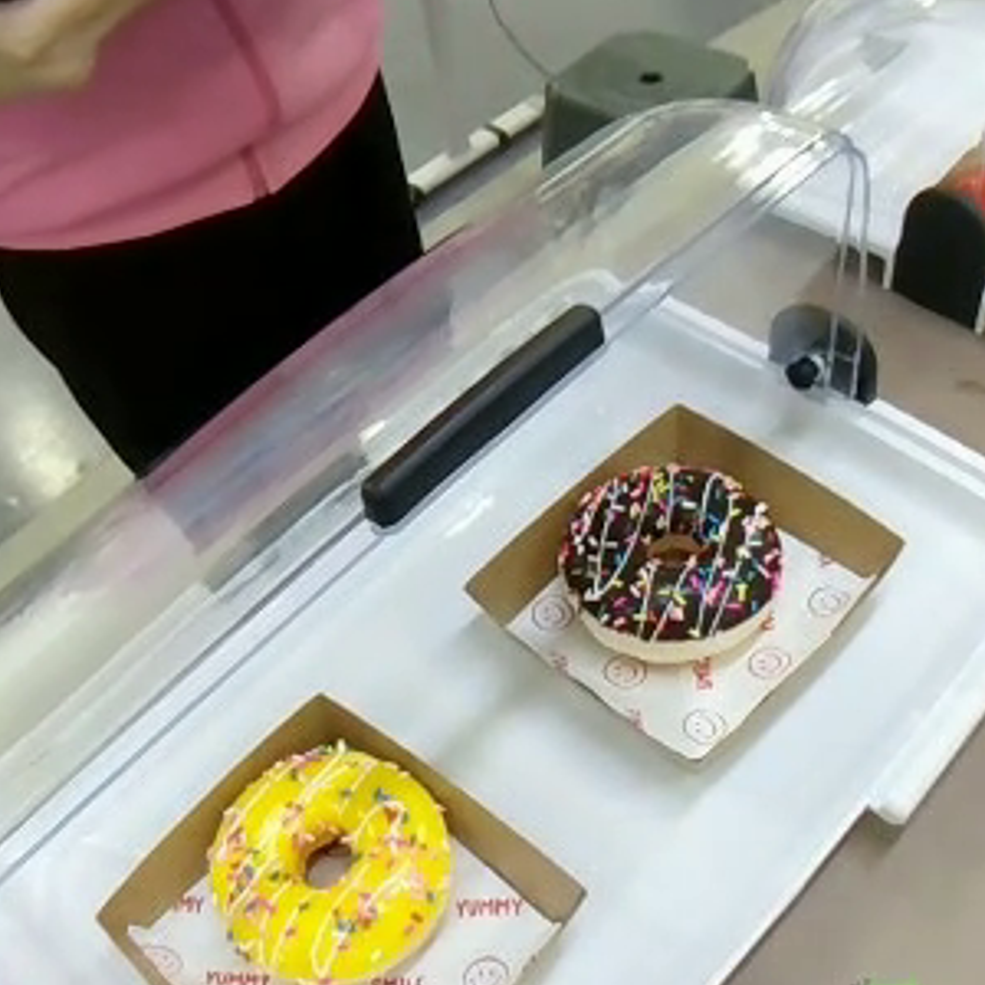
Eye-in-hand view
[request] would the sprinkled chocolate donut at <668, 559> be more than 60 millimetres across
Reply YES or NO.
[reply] YES
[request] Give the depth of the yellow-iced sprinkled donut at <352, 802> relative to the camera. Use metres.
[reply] About 0.447 metres from the camera.
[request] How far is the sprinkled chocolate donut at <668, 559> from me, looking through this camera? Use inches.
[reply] About 19.1 inches.
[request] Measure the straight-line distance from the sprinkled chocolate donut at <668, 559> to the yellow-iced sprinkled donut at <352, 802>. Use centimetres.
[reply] They're about 16.2 centimetres apart.
